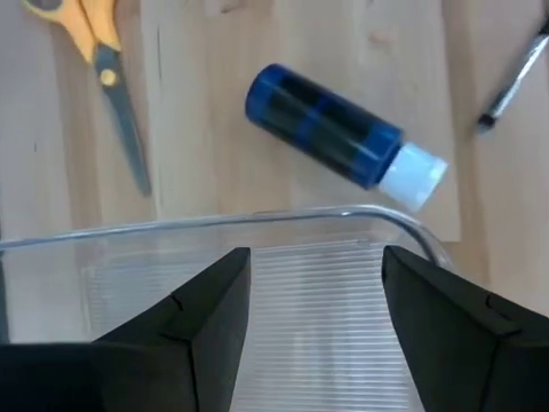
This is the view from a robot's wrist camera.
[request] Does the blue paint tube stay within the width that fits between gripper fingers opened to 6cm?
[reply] Yes.
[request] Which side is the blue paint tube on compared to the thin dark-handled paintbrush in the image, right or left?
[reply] Left.
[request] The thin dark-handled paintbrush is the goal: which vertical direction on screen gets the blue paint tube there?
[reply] Up.
